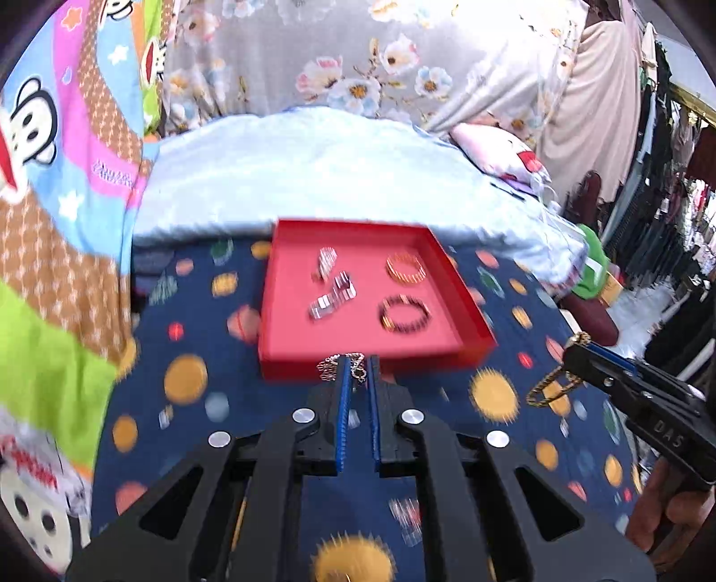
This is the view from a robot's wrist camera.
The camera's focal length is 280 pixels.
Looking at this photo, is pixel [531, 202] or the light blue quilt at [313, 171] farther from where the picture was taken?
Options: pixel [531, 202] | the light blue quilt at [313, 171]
pixel [531, 202]

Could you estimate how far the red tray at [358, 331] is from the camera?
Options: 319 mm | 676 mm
319 mm

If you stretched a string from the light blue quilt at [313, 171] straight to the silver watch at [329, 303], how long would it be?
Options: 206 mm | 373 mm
373 mm

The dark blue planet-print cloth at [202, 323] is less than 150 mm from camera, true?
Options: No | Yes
No

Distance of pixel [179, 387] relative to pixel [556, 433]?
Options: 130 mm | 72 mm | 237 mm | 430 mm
430 mm

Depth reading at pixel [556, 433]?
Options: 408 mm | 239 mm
239 mm

